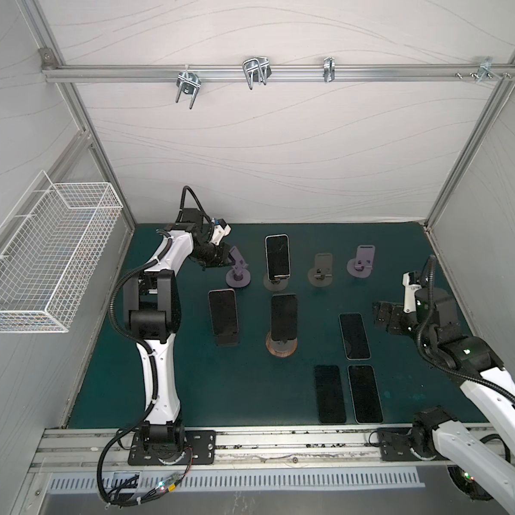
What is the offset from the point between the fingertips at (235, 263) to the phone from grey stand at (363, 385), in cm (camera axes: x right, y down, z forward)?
36.1, 32.0, -16.4
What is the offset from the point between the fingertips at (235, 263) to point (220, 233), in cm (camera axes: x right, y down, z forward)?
-4.2, -9.3, -4.9
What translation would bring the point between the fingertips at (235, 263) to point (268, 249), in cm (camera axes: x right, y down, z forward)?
10.3, -4.4, -2.2
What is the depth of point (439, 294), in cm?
58.7
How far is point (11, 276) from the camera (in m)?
0.65
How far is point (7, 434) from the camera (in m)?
0.67
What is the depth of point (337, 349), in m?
0.91
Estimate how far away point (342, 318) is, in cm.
96.9
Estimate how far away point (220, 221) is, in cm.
96.7
